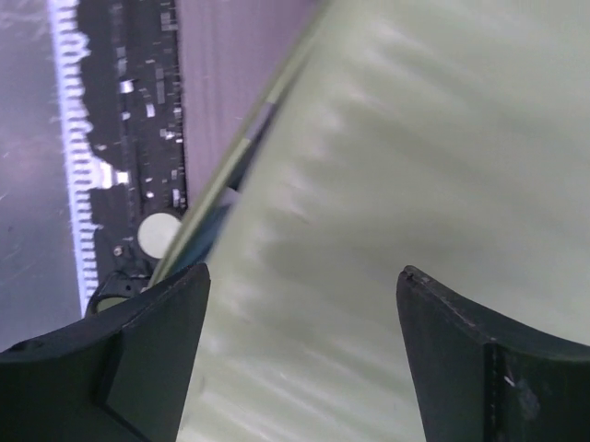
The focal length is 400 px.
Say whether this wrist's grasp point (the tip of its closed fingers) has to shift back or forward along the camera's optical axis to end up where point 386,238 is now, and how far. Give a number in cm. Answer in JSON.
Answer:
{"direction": "forward", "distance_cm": 4.8}

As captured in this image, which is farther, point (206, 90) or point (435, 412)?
point (206, 90)

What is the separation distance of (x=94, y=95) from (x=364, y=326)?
0.377 m

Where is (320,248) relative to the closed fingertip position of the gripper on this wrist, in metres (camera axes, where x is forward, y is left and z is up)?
(0.054, -0.011, 0.006)

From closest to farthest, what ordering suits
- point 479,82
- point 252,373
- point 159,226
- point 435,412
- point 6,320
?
point 435,412 → point 479,82 → point 252,373 → point 159,226 → point 6,320

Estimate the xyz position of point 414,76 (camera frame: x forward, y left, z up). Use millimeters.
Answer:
(178, -54, 65)

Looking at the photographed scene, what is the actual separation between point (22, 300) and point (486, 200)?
0.506 metres

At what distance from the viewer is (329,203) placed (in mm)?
198

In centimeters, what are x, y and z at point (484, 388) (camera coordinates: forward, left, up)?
(7.6, -3.7, -3.3)

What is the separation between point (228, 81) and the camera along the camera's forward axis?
414 mm

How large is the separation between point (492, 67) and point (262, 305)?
160mm

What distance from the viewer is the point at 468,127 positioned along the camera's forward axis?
0.179m

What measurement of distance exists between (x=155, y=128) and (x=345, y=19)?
0.301 meters

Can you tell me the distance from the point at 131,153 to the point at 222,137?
3.96 inches

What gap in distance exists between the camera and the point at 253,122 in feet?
0.996

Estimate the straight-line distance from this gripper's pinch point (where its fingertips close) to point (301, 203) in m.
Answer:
0.059

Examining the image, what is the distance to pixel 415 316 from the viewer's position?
0.124 meters

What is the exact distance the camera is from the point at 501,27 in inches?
6.60

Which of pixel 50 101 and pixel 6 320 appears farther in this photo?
pixel 6 320

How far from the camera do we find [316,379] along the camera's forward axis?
220 mm

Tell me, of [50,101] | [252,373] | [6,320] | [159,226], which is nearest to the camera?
[252,373]

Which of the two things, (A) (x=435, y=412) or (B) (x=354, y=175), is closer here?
(A) (x=435, y=412)

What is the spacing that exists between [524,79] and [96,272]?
44.9 cm

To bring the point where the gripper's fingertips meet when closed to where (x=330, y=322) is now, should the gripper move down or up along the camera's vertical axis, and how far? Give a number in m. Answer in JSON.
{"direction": "down", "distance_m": 0.034}

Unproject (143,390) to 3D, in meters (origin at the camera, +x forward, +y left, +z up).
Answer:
(0.092, 0.035, -0.039)

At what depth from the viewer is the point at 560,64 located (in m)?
0.167

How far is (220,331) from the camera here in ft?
0.732
